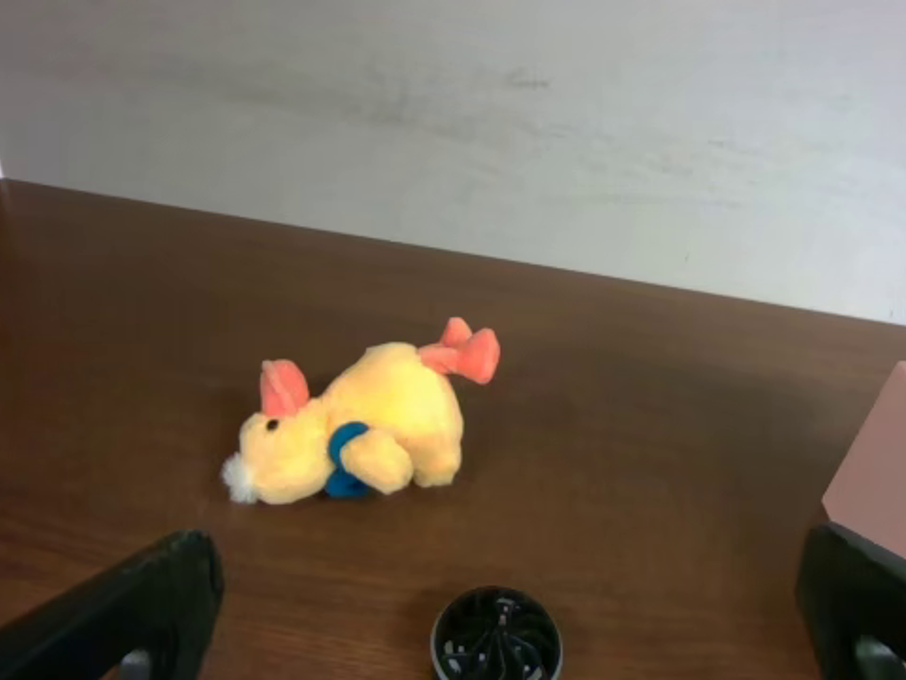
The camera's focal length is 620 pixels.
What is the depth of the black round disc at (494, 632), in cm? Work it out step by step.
True size ≈ 5.0 cm
Edge pixels: (433, 632), (557, 632)
Apparent size = 557 - 433 = 124 px
Distance from the camera = focal length · true size / apparent size = 620 · 5.0 / 124 = 25.0 cm
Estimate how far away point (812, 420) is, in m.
0.448
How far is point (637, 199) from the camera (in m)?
0.577
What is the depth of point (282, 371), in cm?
32.6
